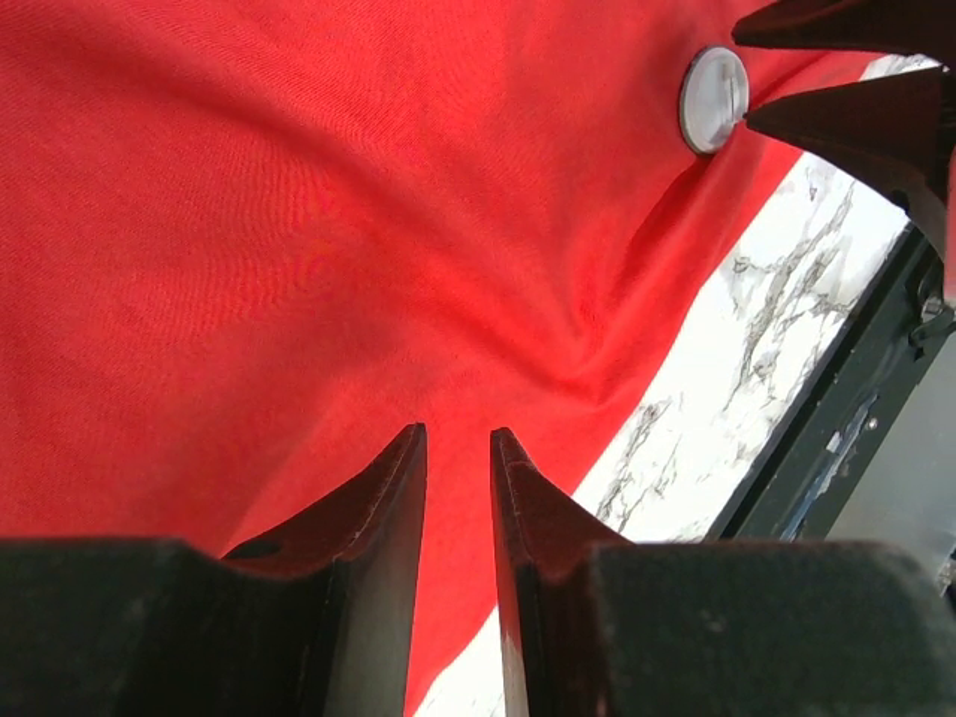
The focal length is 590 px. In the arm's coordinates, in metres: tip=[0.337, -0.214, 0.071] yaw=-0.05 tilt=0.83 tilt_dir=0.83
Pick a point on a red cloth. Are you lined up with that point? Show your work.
Red cloth: pixel (303, 227)
Where the gripper would land if lowered vertically: (377, 392)
Error right in the picture ≈ -0.023 m
Error up in the picture ≈ 0.052 m
Picture right, in the arm's axes = (cos(yaw), sin(yaw)) = (cos(-0.05), sin(-0.05)) = (0.999, -0.050)
Picture up, in the arm's axes = (-sin(yaw), cos(yaw)) = (0.050, 0.999)
Move = error right × picture right + error up × picture up = -0.023 × (0.999, -0.050) + 0.052 × (0.050, 0.999) = (-0.020, 0.053) m
Target = tip + move = (0.337, -0.214) + (-0.020, 0.053) = (0.317, -0.161) m
Distance to move = √((-0.020)² + 0.053²) = 0.057 m
Lined up (within 0.02 m)? 0.057 ≥ 0.02, so no
